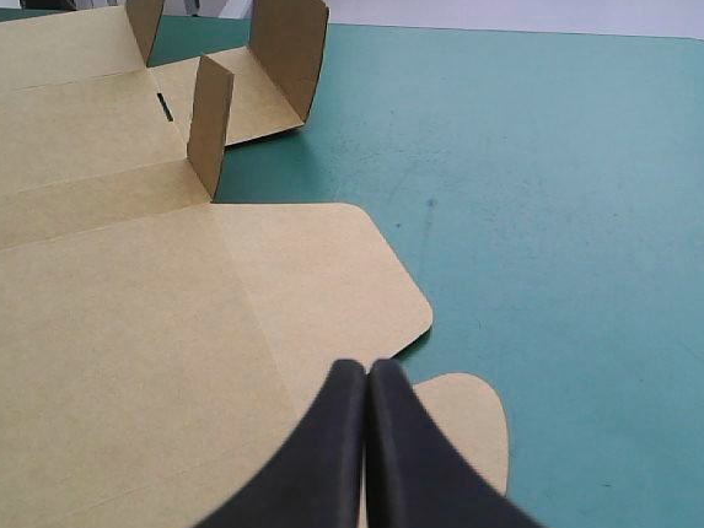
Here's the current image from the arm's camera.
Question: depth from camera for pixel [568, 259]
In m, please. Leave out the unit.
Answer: 0.402

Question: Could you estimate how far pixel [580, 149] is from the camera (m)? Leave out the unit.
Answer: 0.509

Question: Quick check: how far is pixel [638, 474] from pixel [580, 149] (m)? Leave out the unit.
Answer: 0.300

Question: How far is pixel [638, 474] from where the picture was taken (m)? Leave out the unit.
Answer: 0.289

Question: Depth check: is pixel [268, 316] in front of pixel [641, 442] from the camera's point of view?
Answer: No.

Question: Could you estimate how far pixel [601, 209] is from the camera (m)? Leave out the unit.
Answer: 0.445

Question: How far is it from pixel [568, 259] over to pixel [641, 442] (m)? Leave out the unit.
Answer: 0.135

